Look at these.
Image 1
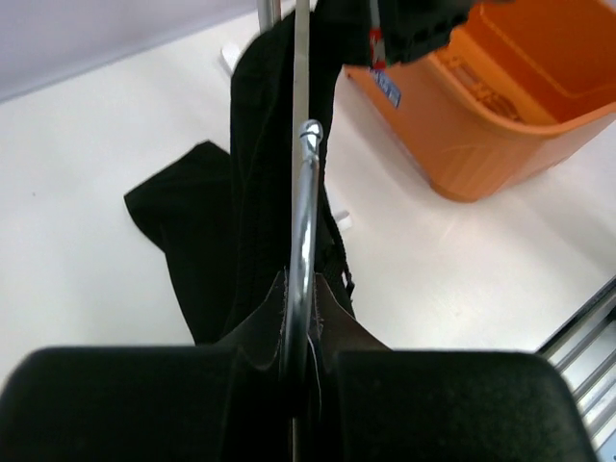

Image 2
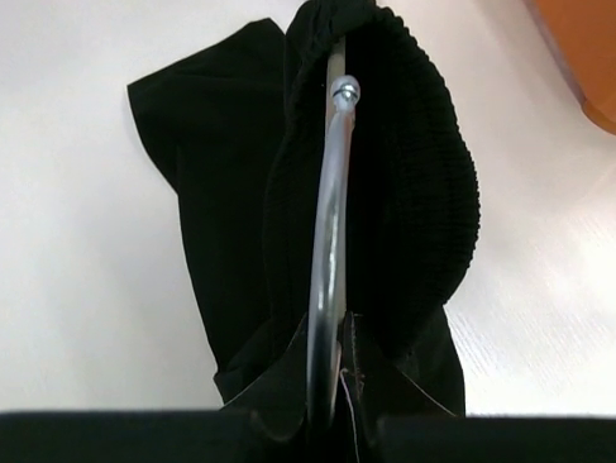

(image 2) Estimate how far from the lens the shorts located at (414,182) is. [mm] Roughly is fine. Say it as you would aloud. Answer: one hundred eighty-five millimetres
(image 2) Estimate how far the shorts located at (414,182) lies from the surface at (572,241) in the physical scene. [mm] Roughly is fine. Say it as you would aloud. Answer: two hundred seventy millimetres
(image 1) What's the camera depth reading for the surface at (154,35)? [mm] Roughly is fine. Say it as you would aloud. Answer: six hundred thirty-one millimetres
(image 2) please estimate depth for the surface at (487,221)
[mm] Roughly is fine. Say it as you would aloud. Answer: three hundred ninety-seven millimetres
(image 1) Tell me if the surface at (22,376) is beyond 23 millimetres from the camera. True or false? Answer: true
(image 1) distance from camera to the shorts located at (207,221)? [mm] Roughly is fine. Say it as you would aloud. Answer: four hundred sixty-three millimetres
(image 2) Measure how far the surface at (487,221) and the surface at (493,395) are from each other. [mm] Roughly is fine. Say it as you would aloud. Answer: one hundred thirty-nine millimetres
